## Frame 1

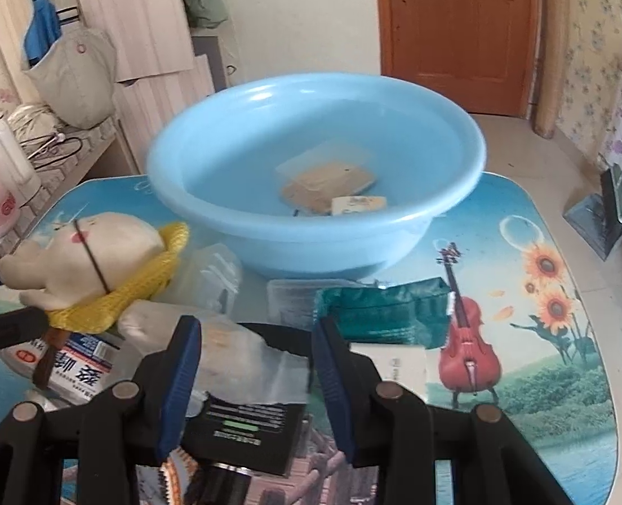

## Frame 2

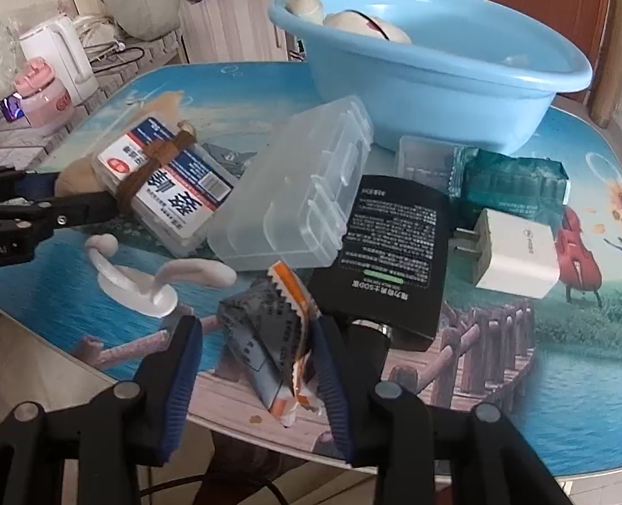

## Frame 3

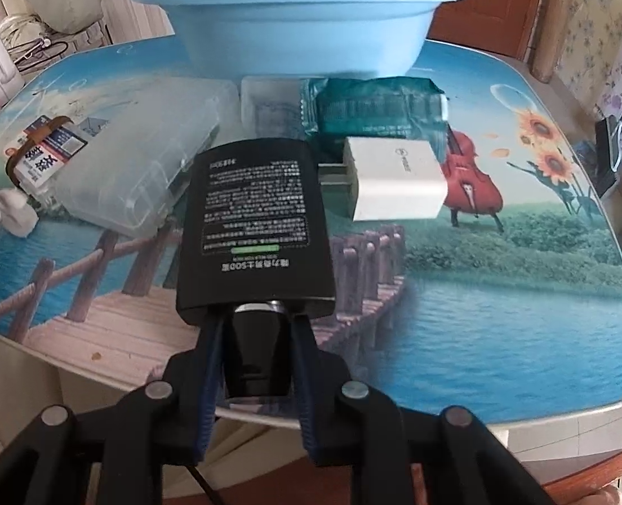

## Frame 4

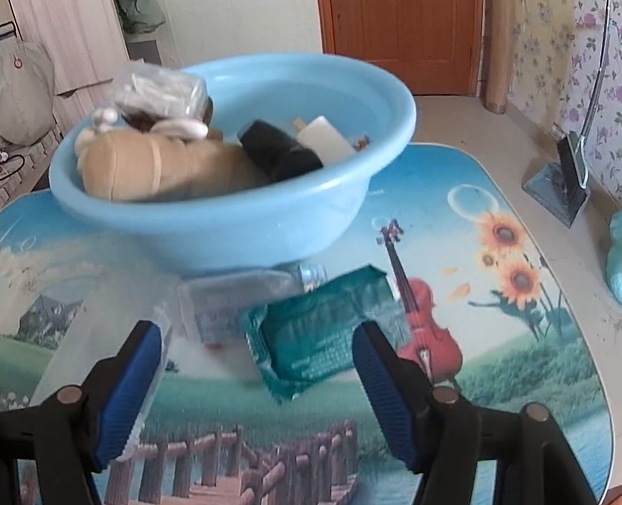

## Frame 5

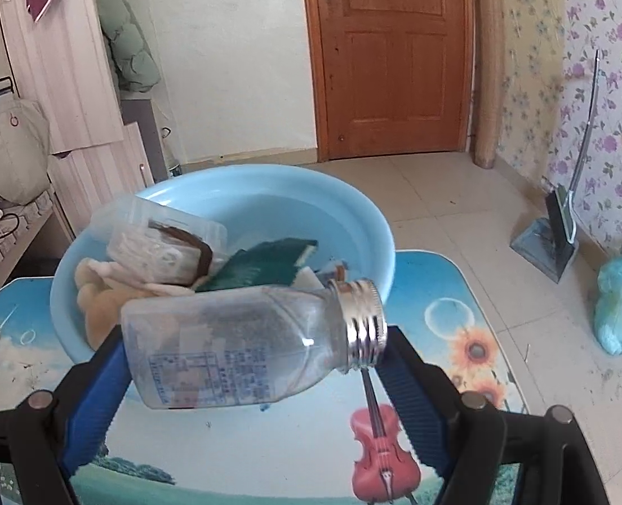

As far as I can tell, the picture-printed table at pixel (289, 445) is 20.9 centimetres from the camera.
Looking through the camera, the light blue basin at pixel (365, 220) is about 25.7 centimetres away.
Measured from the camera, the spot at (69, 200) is 92.2 centimetres away.
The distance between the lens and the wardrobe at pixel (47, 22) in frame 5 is 54.9 centimetres.
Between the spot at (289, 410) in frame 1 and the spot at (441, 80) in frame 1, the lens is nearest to the spot at (289, 410) in frame 1.
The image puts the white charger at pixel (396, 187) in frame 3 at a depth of 14.8 centimetres.
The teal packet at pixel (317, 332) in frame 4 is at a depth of 17.0 centimetres.
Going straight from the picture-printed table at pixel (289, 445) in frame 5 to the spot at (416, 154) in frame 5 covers 181.6 centimetres.
